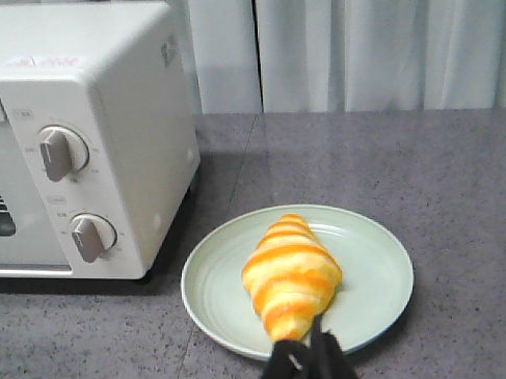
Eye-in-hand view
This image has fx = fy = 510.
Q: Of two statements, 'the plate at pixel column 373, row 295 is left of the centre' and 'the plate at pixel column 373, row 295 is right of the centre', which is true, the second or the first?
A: The second
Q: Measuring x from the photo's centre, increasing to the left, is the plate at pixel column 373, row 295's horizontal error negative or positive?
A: Negative
